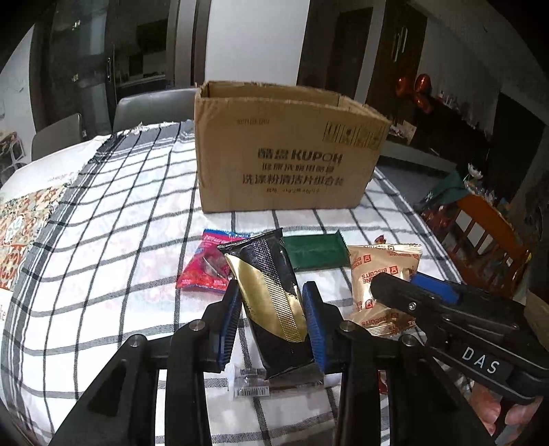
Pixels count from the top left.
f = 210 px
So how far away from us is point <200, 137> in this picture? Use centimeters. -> 18.9 cm.
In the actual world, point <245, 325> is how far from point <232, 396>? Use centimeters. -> My estimate is 6.7 cm.
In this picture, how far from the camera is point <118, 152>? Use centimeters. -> That's 39.3 cm.
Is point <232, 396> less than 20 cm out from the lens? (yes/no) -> yes
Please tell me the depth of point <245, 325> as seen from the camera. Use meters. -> I'd estimate 0.177 m.
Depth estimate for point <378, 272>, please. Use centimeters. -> About 13.9 cm.
